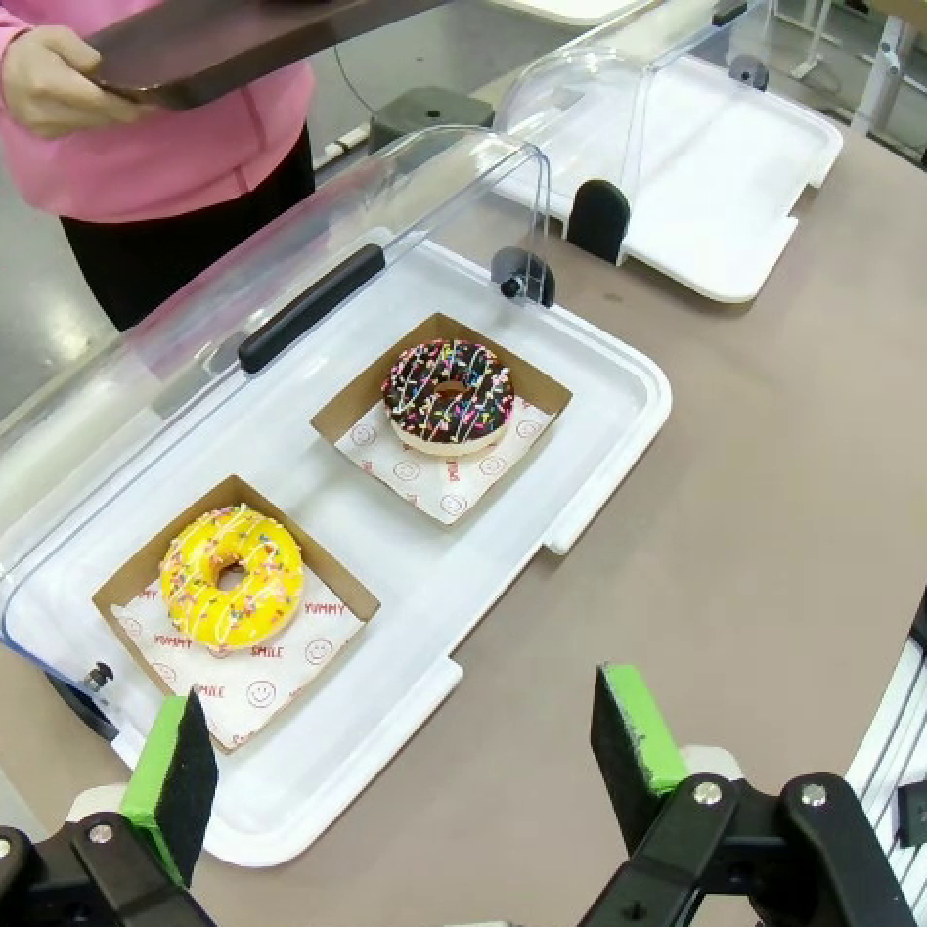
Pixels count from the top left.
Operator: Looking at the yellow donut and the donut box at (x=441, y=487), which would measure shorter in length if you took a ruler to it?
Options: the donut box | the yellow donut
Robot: the yellow donut
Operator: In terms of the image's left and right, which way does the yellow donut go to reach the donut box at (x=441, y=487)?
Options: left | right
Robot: right
